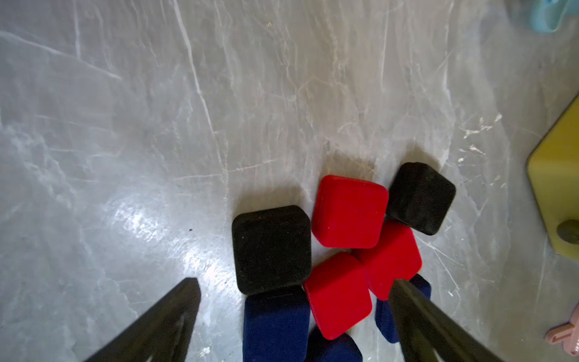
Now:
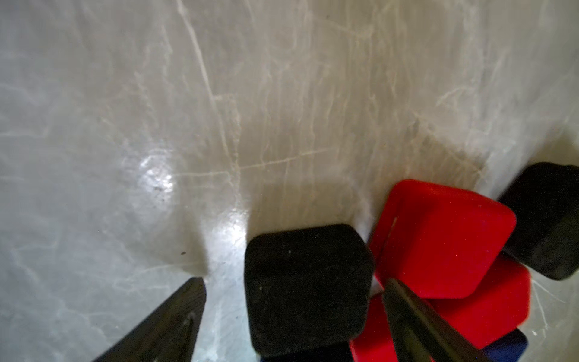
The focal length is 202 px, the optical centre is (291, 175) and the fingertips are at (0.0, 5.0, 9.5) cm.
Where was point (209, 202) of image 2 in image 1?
[209, 193]
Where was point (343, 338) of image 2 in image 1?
[298, 278]
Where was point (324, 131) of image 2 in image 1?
[276, 149]
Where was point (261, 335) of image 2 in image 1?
[244, 274]
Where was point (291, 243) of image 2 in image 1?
[260, 214]
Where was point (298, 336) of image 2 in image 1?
[268, 275]
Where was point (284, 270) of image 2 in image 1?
[256, 225]
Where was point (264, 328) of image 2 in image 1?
[246, 269]
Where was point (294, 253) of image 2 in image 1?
[262, 218]
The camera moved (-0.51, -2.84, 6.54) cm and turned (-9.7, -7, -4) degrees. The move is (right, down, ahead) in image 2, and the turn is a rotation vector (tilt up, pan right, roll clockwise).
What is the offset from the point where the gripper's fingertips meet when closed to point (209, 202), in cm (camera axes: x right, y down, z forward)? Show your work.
Match in image 1: (209, 193)
Lens distortion: small
With the camera's turn undone = (209, 193) rotated by (9.7, 7, 4) degrees = (237, 154)
Parallax in y = 154 - 202 = -48 px
Pixels from centre = 154 - 175 = -21 px
Depth = (focal length * move down - pixels from centre * move ahead) / parallax = (202 * (-2.84) - (-21) * 6.54) / (-48) = (-573.68 - (-137.34)) / (-48) = -436.34 / (-48) = 9.1 cm
Right of the camera = (x - centre x) * depth / focal length = (209 - 291) * 9.1 / 202 = -3.7 cm
Down from the camera = (y - centre y) * depth / focal length = (202 - 175) * 9.1 / 202 = 1.2 cm
Offset = (right, down, depth) - fingertips = (-3.7, 1.2, 9.1) - (0.0, 5.0, 9.5) = (-3.7, -3.8, -0.4) cm
Would closing now pinch that exact spot? no
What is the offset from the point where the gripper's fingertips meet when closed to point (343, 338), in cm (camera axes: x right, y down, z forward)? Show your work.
Match in image 1: (298, 278)
Lens distortion: small
With the camera's turn undone = (298, 278) rotated by (9.7, 7, 4) degrees = (316, 240)
Parallax in y = 240 - 338 = -98 px
Pixels from centre = 240 - 175 = 65 px
Depth = (focal length * move down - pixels from centre * move ahead) / parallax = (202 * (-2.84) - 65 * 6.54) / (-98) = (-573.68 - 425.1) / (-98) = -998.78 / (-98) = 10.2 cm
Right of the camera: about 2.6 cm
Down from the camera: about 7.7 cm
Offset = (right, down, depth) - fingertips = (2.6, 7.7, 10.2) - (0.0, 5.0, 9.5) = (2.6, 2.7, 0.7) cm
Would closing now pinch that exact spot? no
